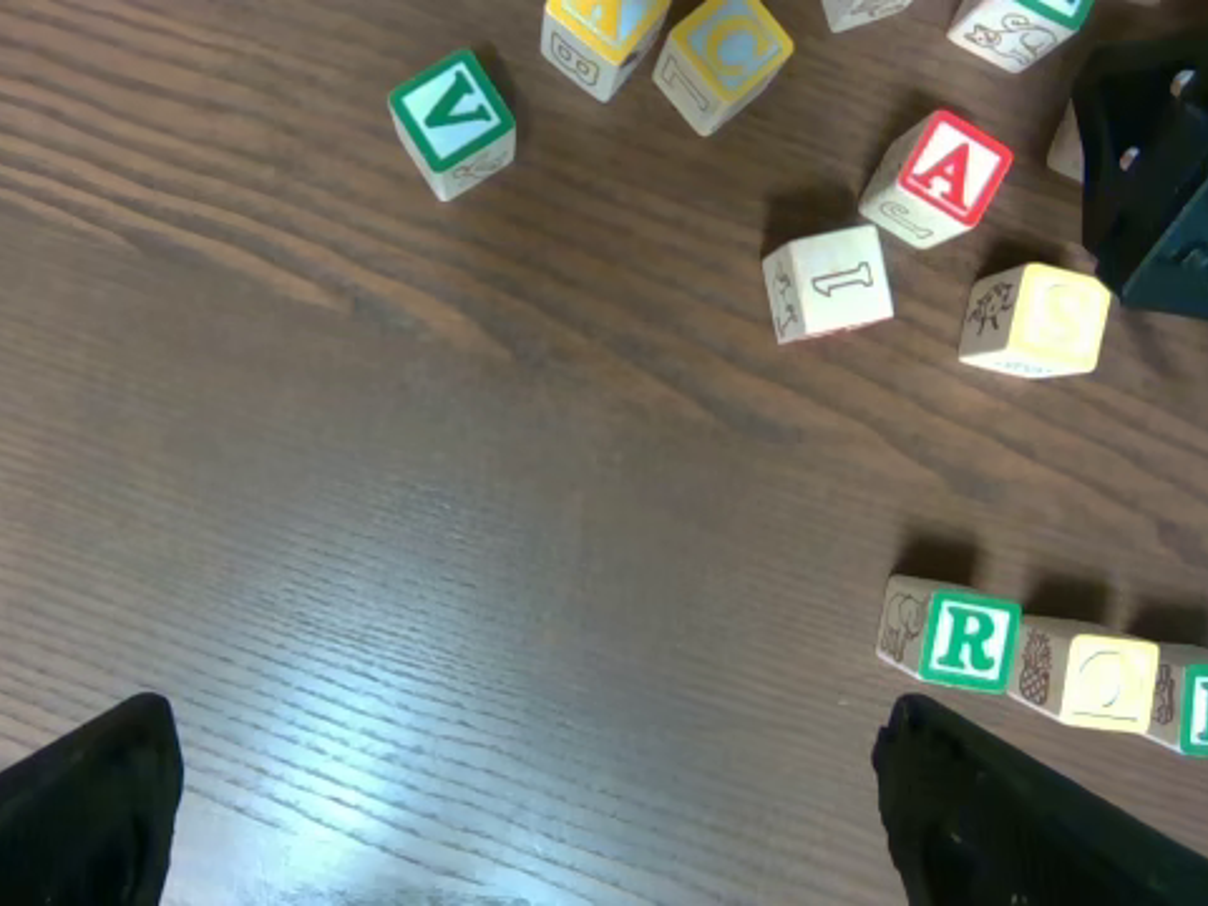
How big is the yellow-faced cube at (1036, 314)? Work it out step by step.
Actual size ≈ 3.5 cm
Opposite edges: (1023, 377), (1046, 269)
Size in pixels = √((1046 − 1023)² + (377 − 269)²) = 110 px
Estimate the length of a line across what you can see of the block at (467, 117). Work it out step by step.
Actual size ≈ 3.2 cm
Opposite edges: (411, 152), (498, 98)
Size in pixels = √((498 − 411)² + (152 − 98)²) = 102 px
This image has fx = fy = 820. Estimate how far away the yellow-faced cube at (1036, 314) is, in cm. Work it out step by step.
Depth = focal length × actual size / size in pixels = 820 × 3.5 / 110 = 26.1 cm
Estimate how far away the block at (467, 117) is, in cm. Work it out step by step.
Depth = focal length × actual size / size in pixels = 820 × 3.2 / 102 = 25.7 cm
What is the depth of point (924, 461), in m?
0.289
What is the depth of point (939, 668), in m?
0.260
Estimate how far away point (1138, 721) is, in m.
0.261
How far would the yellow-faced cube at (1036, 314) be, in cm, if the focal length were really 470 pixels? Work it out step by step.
Depth = focal length × actual size / size in pixels = 470 × 3.5 / 110 = 15.0 cm
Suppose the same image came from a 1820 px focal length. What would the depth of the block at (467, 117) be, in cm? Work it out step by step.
Depth = focal length × actual size / size in pixels = 1820 × 3.2 / 102 = 57.1 cm
